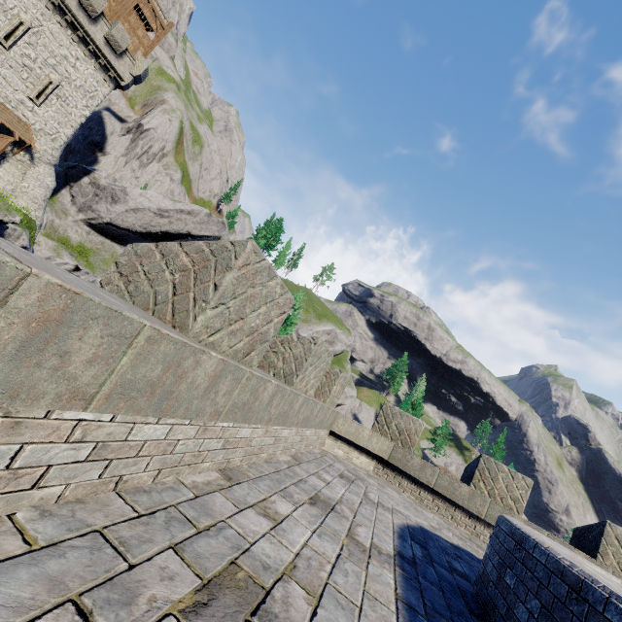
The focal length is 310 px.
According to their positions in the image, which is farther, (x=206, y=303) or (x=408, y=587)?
(x=408, y=587)

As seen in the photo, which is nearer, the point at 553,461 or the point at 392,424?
the point at 392,424

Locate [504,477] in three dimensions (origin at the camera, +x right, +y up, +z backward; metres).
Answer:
(5.36, -4.61, -8.59)

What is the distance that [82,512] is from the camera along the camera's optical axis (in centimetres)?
169

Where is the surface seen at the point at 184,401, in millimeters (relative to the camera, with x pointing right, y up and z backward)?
(-918, -658, -2252)

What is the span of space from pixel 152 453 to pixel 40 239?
36.4m

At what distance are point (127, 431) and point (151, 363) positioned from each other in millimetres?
471

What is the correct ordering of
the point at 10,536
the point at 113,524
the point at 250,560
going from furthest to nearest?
the point at 250,560 > the point at 113,524 > the point at 10,536

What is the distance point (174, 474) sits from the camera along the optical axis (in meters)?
2.55

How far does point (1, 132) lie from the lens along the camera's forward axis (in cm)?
2292

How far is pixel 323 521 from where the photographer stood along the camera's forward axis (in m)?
3.48

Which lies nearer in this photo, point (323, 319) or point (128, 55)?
point (128, 55)

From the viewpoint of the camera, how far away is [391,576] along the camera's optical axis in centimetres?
305

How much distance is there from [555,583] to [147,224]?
41.8 m

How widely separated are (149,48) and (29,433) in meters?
39.7

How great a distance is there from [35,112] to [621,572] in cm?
3958

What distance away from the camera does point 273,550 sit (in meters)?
2.36

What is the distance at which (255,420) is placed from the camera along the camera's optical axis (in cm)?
354

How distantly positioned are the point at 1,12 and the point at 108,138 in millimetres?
32685

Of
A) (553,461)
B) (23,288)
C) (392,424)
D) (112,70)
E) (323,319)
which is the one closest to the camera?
(23,288)

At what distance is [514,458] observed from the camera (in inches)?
3100

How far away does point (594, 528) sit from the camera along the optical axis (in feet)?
26.5

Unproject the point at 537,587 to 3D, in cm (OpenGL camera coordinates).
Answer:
(202, -246, -276)
